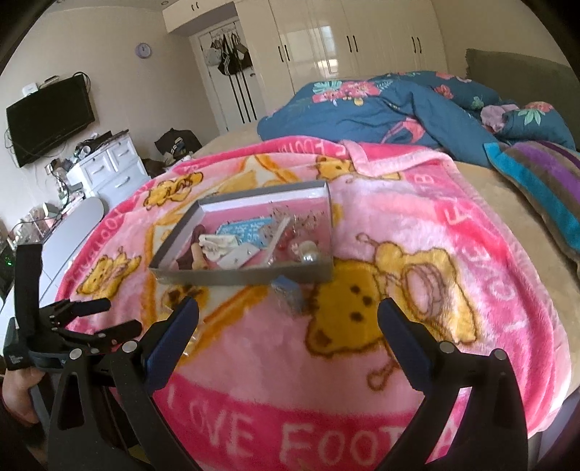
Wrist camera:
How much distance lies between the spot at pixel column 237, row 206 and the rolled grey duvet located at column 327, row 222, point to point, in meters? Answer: I can't tell, because I don't see any rolled grey duvet.
Tell me the distance from the camera to the shallow grey box located at column 247, row 277. Use meters. Answer: Around 0.297 metres.
depth of the spot at pixel column 361, row 286
Use meters. Answer: Depth: 0.265 metres.
From the camera, how far is the spot at pixel column 175, row 217, in meters? Answer: 0.530 metres or so.
Range to the pink blanket located at column 417, row 254, in meters? Answer: 0.274 metres or so.
Does the photo show a blue floral duvet? Write 1 for yes and 0 for no. Answer: 1
